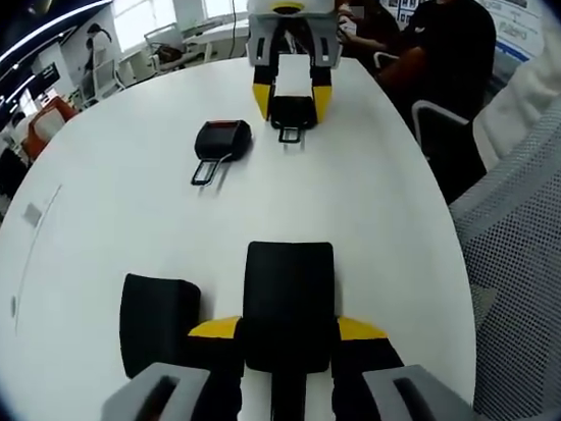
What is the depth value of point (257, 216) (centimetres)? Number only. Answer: 17.0
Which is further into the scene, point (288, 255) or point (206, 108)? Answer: point (206, 108)
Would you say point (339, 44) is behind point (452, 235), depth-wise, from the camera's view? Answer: Yep
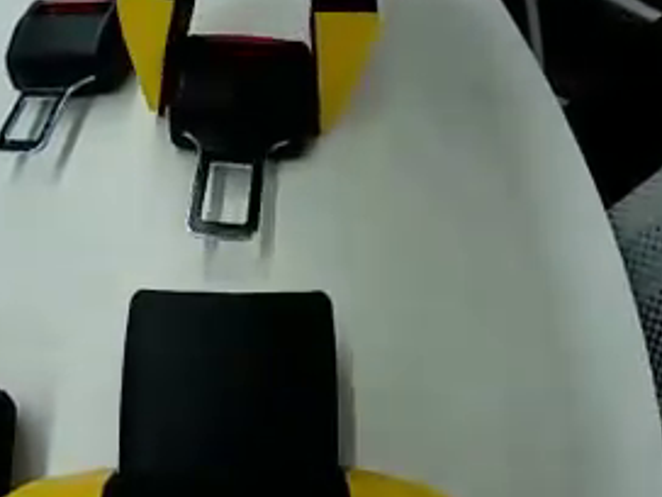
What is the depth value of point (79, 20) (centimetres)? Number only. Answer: 17.5
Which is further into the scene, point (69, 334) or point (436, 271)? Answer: point (436, 271)
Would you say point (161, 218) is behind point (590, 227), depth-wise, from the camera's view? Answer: Nope
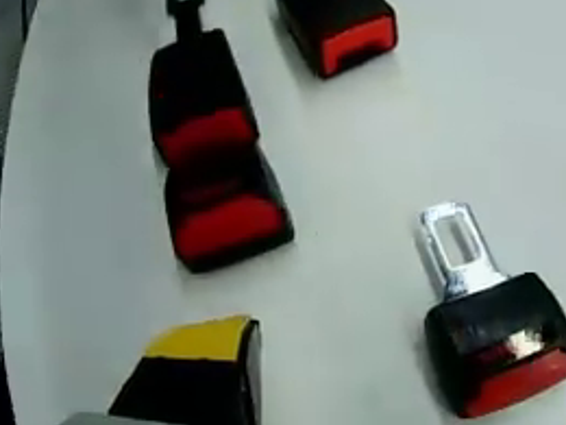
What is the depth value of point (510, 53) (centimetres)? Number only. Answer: 24.0
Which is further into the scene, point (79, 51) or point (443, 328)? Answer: point (79, 51)
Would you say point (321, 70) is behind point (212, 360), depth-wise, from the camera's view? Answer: Yep
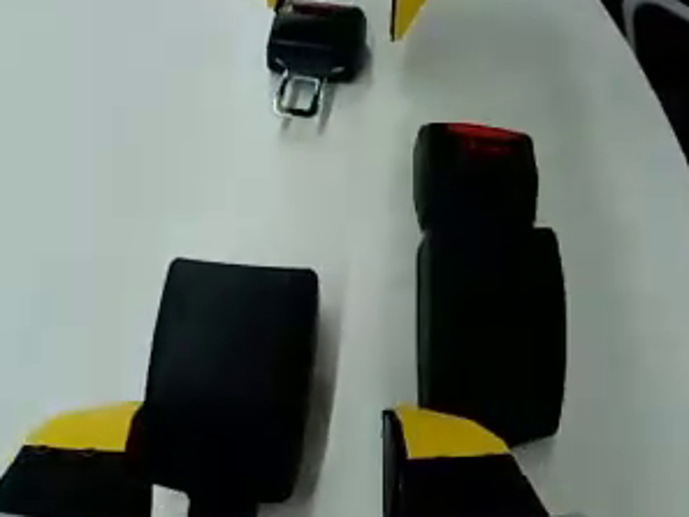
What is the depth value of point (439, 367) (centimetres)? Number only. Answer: 14.2
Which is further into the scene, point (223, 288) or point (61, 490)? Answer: point (223, 288)
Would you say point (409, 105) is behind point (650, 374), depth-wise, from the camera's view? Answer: Yep
